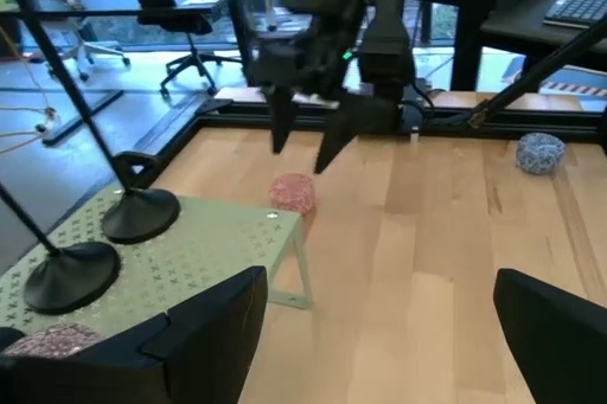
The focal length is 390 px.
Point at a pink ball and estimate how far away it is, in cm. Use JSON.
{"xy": [291, 190], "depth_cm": 53.2}
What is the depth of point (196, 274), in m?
0.30
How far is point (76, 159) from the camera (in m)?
2.34
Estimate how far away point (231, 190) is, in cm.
60.5
